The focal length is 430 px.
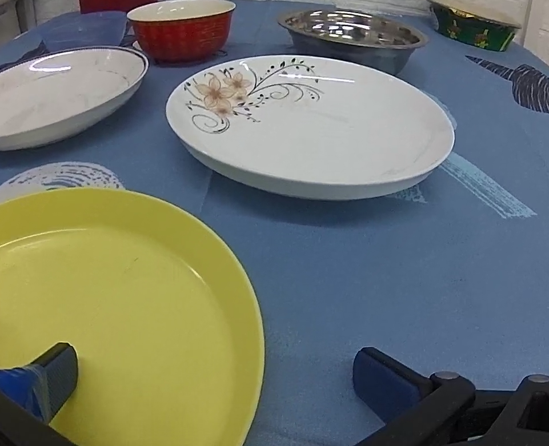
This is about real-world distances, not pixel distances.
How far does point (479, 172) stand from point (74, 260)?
0.254 metres

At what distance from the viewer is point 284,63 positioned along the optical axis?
321 mm

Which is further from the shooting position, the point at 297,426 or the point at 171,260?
the point at 171,260

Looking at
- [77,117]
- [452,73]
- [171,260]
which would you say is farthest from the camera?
[452,73]

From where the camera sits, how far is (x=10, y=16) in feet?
2.166

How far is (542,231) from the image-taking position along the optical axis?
0.735ft

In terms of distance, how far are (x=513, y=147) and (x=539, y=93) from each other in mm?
196

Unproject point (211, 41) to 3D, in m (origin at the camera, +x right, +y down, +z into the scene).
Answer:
(-0.055, -0.172, 0.375)

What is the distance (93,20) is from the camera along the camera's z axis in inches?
17.08

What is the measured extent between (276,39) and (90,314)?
1.338ft

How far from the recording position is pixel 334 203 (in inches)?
9.07

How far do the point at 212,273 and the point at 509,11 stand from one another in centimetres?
77.6

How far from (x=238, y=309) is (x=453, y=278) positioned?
0.349 feet

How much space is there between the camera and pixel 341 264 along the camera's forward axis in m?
0.195

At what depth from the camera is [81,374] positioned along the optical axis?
140 mm

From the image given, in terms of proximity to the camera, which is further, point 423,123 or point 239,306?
point 423,123

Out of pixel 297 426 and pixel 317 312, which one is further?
pixel 317 312

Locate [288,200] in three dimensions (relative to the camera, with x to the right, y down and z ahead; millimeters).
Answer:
(8, -12, 230)

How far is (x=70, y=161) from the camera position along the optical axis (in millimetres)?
255

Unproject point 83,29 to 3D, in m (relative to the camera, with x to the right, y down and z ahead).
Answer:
(-0.217, -0.233, 0.429)

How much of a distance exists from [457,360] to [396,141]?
153 millimetres

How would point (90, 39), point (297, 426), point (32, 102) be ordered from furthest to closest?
point (90, 39) → point (32, 102) → point (297, 426)

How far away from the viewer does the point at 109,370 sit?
0.142m
